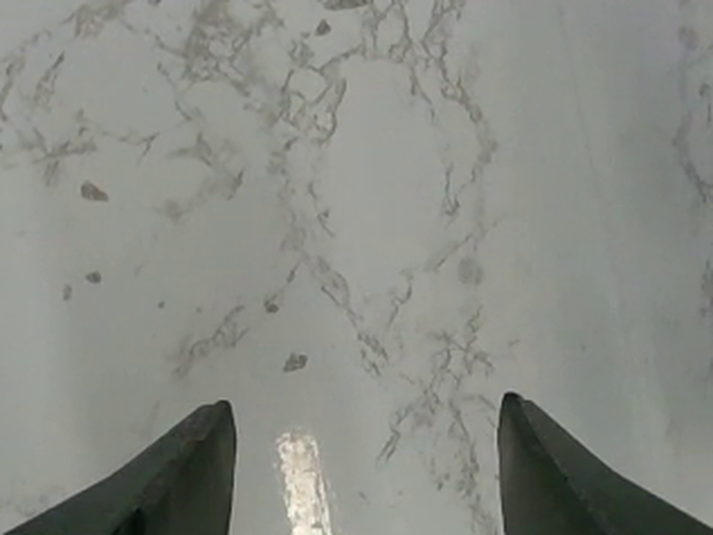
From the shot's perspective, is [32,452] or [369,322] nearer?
[32,452]

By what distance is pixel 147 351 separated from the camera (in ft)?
1.125

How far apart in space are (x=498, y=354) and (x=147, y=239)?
16.2 centimetres

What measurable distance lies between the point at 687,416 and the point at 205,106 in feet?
0.893

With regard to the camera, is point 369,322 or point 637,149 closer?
point 369,322

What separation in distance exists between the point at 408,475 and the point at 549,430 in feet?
0.840

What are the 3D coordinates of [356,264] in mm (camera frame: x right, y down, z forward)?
(0, -1, 381)

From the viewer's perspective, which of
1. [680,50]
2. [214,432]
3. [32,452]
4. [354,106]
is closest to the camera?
[214,432]

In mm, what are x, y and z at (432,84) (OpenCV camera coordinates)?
(36, -85, 413)

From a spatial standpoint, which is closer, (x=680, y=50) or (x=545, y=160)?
(x=545, y=160)

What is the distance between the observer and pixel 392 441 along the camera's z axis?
1.218 feet

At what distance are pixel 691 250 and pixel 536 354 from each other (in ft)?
0.364

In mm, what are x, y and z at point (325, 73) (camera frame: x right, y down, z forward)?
(-14, -85, 394)

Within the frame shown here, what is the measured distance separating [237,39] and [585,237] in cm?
18.7

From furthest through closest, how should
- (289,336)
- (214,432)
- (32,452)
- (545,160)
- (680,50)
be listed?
(680,50) > (545,160) > (289,336) > (32,452) > (214,432)

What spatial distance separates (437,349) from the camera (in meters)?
0.387

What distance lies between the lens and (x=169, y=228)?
0.356 meters

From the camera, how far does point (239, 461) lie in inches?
13.66

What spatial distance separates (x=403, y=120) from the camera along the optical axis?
403 millimetres

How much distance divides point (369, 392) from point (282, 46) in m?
0.155

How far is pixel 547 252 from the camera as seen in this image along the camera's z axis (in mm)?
417

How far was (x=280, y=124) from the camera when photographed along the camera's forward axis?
381mm

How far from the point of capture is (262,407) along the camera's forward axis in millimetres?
355
